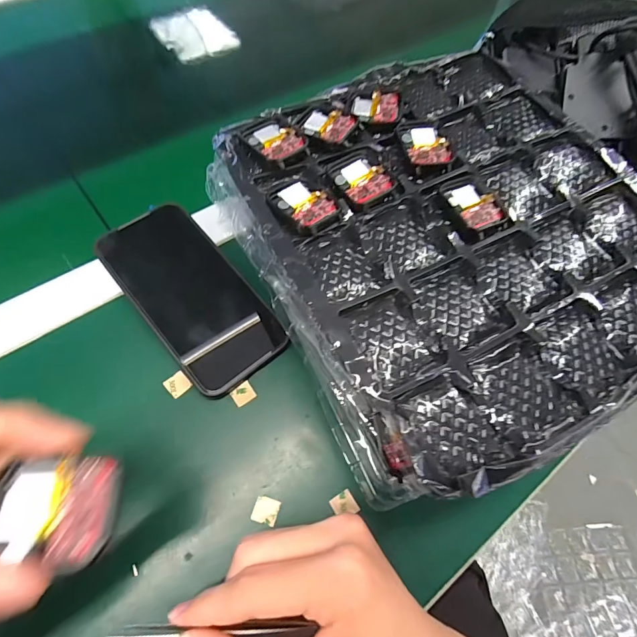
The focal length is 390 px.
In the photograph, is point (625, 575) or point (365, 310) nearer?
point (365, 310)

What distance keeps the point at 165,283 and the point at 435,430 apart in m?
0.216

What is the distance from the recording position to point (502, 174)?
28.6 cm

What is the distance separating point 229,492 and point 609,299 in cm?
27.5

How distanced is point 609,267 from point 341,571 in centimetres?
24.9

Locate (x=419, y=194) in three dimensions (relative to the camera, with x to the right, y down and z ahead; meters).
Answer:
(0.069, -0.084, 0.267)

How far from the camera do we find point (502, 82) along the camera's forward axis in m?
0.330

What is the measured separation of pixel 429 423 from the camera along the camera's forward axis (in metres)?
0.198

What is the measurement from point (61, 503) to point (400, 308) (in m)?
0.183

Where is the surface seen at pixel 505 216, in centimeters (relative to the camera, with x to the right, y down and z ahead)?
(12.6, -6.9, 26.5)

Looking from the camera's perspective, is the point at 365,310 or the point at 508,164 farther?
the point at 508,164

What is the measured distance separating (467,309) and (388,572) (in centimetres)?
14.8

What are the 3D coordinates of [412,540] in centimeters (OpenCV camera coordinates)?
(6.2, 14.7, 25.8)

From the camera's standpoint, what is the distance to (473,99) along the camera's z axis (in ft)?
1.046

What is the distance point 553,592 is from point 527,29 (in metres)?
1.049

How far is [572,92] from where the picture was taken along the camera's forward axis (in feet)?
1.238

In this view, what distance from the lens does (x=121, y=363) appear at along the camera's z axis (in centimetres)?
28.1

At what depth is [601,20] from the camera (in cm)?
39.8

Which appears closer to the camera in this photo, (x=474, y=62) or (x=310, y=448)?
(x=310, y=448)

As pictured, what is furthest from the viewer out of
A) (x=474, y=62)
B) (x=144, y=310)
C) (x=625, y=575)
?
(x=625, y=575)

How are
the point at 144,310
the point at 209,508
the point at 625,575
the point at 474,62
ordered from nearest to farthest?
the point at 209,508, the point at 144,310, the point at 474,62, the point at 625,575

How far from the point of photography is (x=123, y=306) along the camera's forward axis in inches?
11.82

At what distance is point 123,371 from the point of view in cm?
27.8
